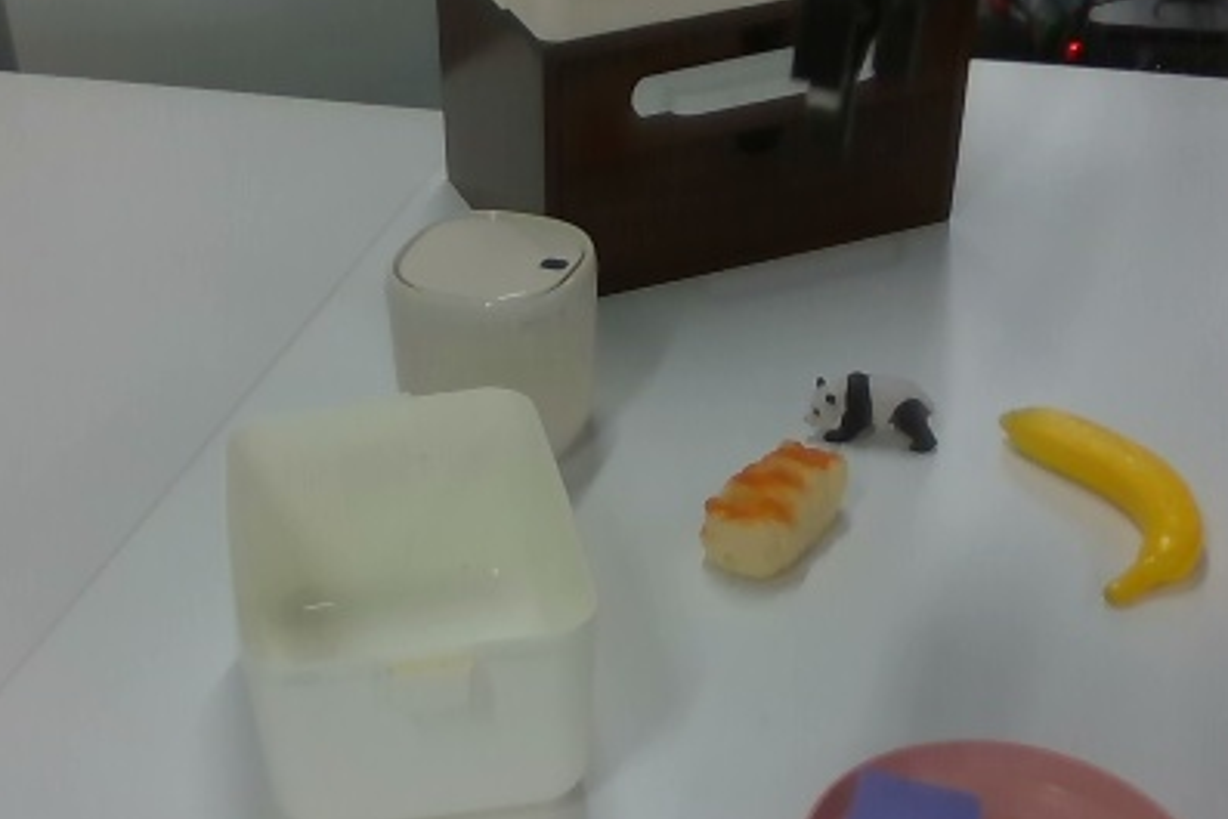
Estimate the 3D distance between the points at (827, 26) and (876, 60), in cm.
13.6
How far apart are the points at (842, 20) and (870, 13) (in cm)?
4.9
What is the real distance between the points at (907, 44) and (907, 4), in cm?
2.3
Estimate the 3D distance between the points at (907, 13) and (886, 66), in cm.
3.4
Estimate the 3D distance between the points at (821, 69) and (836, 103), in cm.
3.1
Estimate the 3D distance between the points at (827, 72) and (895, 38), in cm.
11.9
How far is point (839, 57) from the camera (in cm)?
95.2
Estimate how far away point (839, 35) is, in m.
0.946
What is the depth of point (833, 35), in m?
0.948
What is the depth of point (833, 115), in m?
0.992
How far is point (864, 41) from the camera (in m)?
0.972
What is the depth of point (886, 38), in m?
1.060
